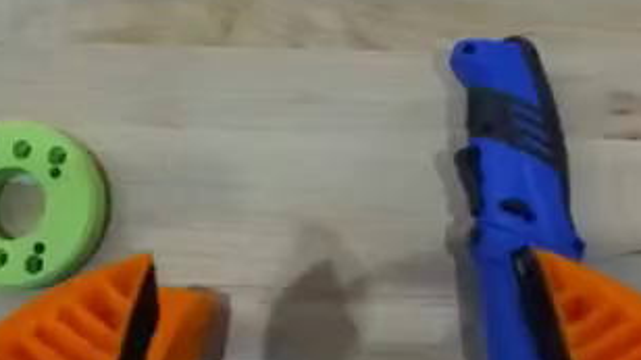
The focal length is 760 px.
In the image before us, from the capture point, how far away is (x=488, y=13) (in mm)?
418

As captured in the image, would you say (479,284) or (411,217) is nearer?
(479,284)

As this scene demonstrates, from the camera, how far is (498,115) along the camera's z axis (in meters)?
0.37

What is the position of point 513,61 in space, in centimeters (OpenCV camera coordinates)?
(9.4, -5.8, 37.6)

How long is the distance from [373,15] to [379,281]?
0.14 m

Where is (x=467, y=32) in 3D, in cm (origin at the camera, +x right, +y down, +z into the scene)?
(7.9, -7.9, 41.7)

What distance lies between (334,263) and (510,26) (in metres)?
0.16

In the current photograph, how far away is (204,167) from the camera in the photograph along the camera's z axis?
1.355ft

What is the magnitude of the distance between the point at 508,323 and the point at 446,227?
0.07m

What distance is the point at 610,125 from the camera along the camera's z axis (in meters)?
0.40

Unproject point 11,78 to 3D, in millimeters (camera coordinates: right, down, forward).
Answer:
(-171, -56, 429)

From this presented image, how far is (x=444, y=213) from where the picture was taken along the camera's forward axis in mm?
400

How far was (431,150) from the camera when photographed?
0.41 metres

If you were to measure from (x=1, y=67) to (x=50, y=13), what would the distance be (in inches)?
1.61

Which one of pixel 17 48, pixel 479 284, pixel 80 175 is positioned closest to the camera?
pixel 479 284

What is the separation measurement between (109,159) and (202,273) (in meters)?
0.08

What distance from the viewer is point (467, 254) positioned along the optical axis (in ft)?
1.30

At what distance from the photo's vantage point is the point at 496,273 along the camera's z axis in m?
0.36

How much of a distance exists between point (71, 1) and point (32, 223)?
12.7 centimetres

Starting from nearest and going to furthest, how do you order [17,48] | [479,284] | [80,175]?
[479,284], [80,175], [17,48]

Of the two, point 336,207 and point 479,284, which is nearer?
point 479,284

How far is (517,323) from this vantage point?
34.6cm
